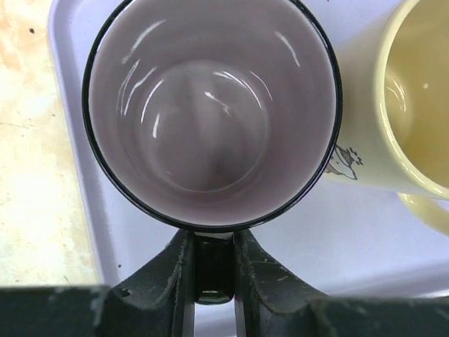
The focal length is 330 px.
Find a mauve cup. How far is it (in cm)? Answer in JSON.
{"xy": [213, 102], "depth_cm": 15.7}
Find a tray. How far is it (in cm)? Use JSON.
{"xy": [350, 240], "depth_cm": 21.4}
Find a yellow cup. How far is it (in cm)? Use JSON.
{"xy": [411, 135], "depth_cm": 19.0}
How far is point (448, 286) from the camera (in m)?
0.223
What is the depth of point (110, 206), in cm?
19.6
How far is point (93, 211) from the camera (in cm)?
19.6
